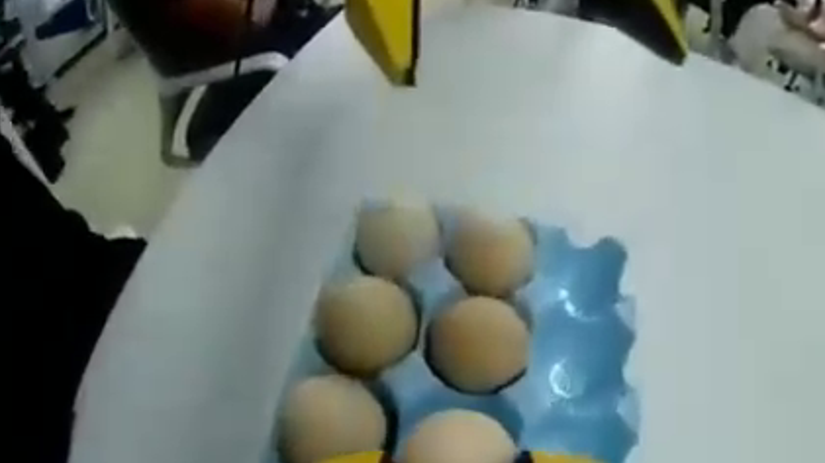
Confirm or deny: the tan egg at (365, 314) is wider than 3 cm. Yes
